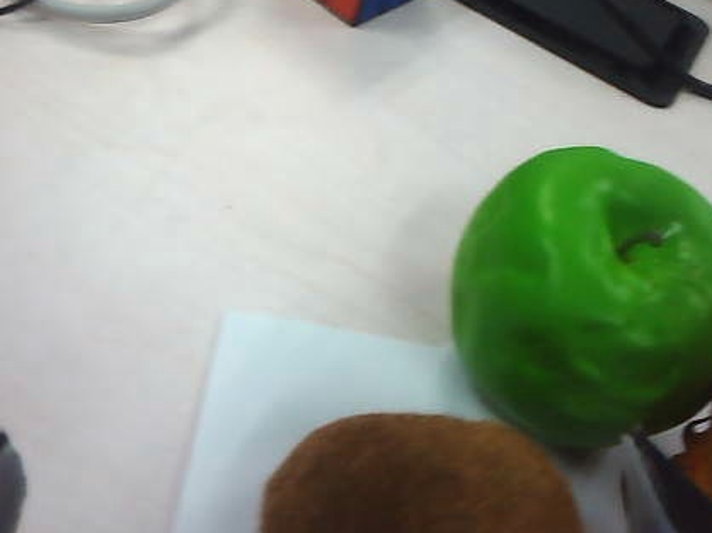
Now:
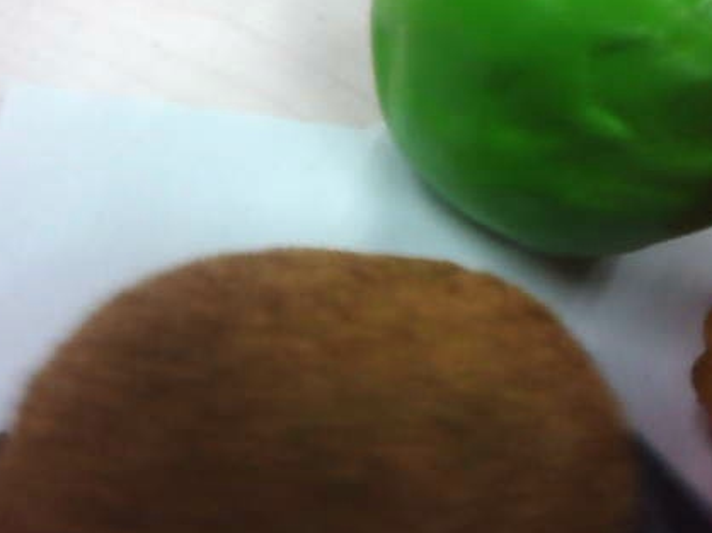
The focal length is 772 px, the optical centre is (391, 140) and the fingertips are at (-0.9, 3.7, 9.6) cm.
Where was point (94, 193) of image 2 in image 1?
[277, 386]
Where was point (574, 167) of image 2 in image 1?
[570, 392]
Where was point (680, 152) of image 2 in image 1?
[631, 389]
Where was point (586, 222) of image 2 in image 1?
[578, 426]
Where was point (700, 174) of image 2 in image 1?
[643, 403]
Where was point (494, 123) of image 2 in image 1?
[524, 361]
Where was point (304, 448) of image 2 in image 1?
out of view
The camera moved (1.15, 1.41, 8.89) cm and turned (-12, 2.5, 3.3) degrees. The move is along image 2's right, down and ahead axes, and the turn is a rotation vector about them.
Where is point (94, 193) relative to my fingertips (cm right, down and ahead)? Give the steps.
In image 1: (277, 386)
Lens distortion: small
With the camera's turn undone = (277, 386) rotated by (12, -2.5, -3.3) degrees = (257, 225)
Parallax in x = 257 - 94 = 163 px
Pixels from centre = 257 - 391 = -134 px
Depth = (focal length · move right - pixels from centre · move ahead) / parallax = (772 · 1.15 - (-134) · 8.89) / 163 = (887.8 - (-1191.26)) / 163 = 2079.06 / 163 = 12.8 cm
Right of the camera = (x - centre x) · depth / focal length = (94 - 391) · 12.8 / 772 = -4.9 cm
Down from the camera = (y - centre y) · depth / focal length = (193 - 140) · 12.8 / 772 = 0.9 cm
From the fingertips = (right, down, depth) - fingertips = (-4.9, 0.9, 12.8) - (-0.9, 3.7, 9.6) = (-4.0, -2.8, 3.2) cm
Between the fingers? no
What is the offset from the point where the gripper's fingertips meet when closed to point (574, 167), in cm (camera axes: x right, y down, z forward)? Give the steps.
In image 1: (570, 392)
Lens distortion: too large to triangulate
Depth by eye ≈ 11.0 cm
Right of the camera = (x - centre x) · depth / focal length = (574 - 391) · 11.0 / 772 = 2.6 cm
Down from the camera = (y - centre y) · depth / focal length = (167 - 140) · 11.0 / 772 = 0.4 cm
From the fingertips = (right, down, depth) - fingertips = (2.6, 0.4, 11.0) - (-0.9, 3.7, 9.6) = (3.5, -3.3, 1.4) cm
Between the fingers? no
